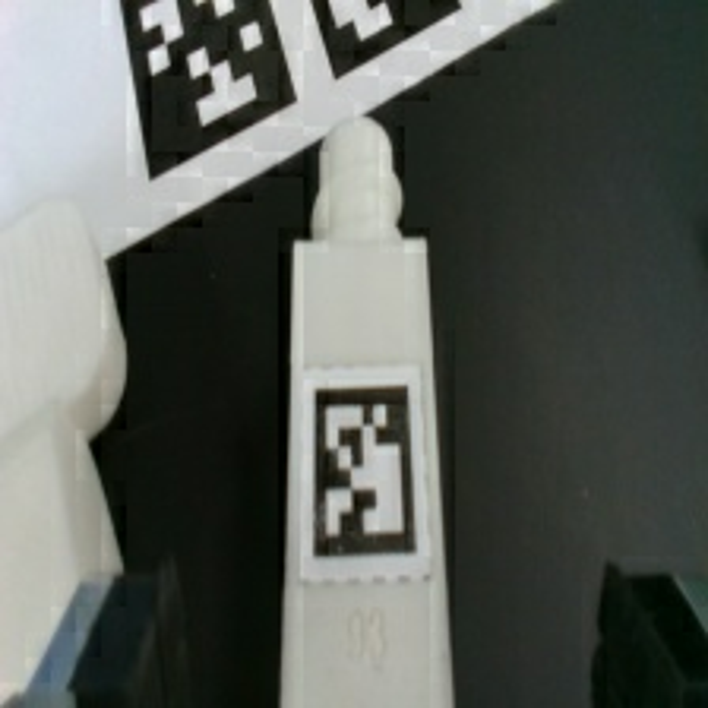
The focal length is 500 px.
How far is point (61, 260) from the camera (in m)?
0.124
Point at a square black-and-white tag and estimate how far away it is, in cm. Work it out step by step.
Position in the image: (361, 472)
Edge pixels: (301, 474), (425, 474)
Apparent size = 425 - 301 = 124 px
Physical size ≈ 2.5 cm
Distance from the camera = focal length * physical size / apparent size = 500 * 2.5 / 124 = 10.1 cm
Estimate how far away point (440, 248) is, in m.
0.150
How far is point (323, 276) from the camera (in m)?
0.112
